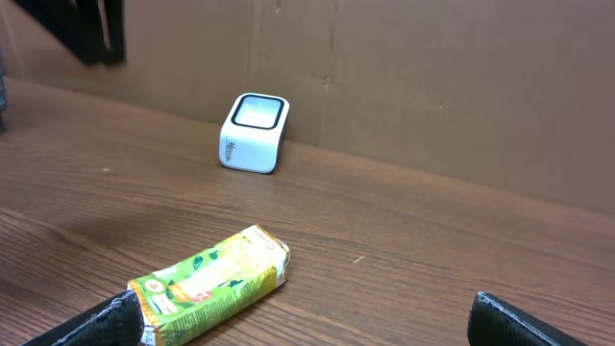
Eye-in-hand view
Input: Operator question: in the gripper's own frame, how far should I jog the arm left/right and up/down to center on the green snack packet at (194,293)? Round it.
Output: The gripper should go 9 cm left and 12 cm down.
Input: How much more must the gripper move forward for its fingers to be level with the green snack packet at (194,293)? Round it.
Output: Something like 14 cm.
